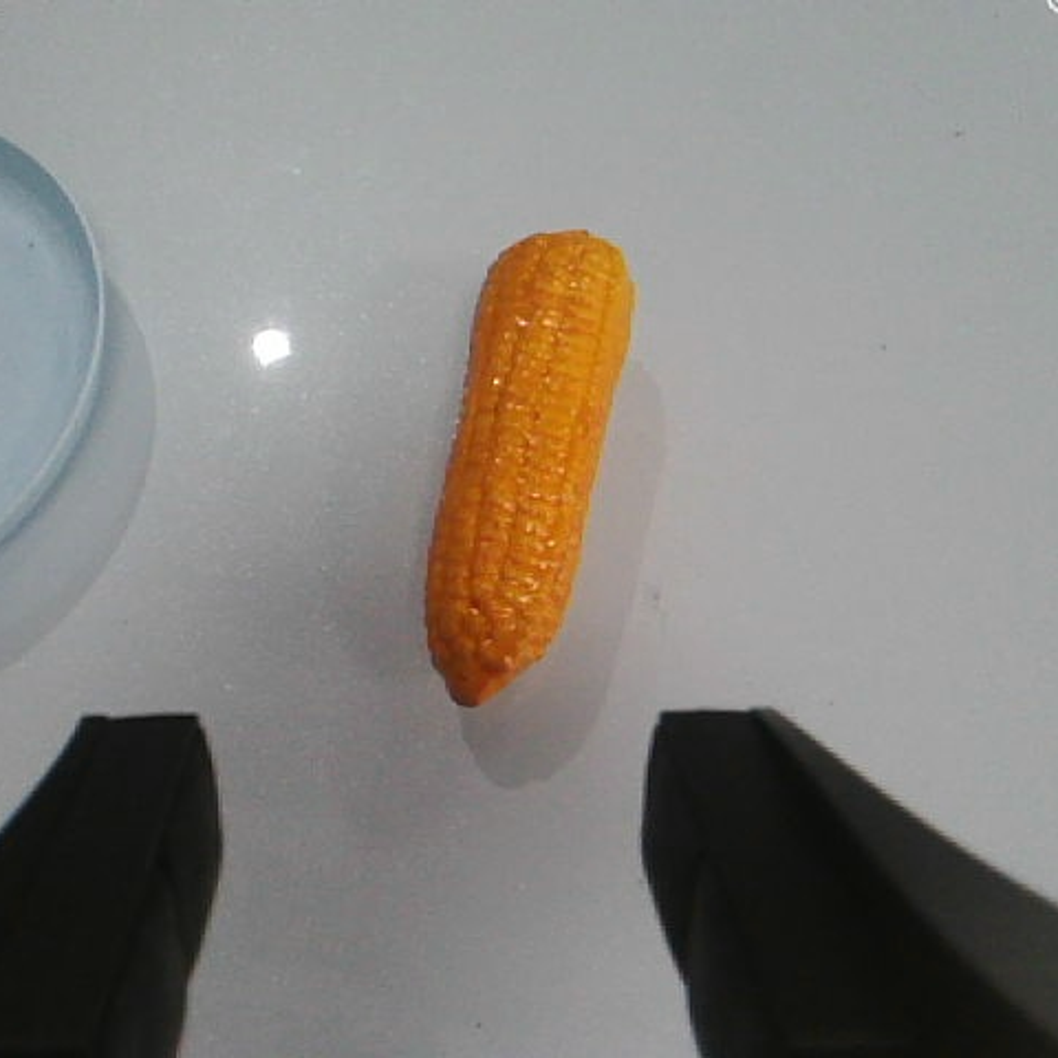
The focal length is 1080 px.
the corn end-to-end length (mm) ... 132
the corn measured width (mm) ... 37
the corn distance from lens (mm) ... 288
